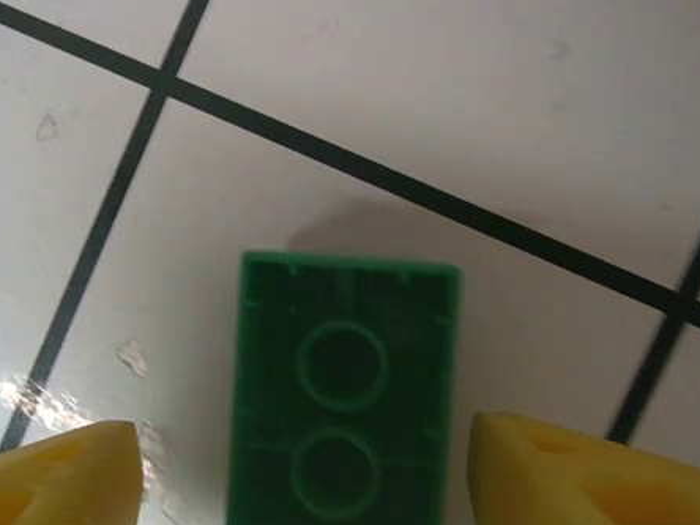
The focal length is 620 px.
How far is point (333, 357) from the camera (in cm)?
9.1
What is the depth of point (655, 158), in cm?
10.5
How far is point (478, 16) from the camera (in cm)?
11.0
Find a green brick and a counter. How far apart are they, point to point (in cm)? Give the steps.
Green brick: at (339, 418), depth ≈ 9.1 cm
Counter: at (446, 40), depth ≈ 11.1 cm
Difference across the image ≈ 6.4 cm
Depth difference = 11.1 - 9.1 = 2.0 cm
Total distance = sqrt(difference across the image^2 + depth difference^2) = sqrt(6.4^2 + 2.0^2) = 6.7 cm
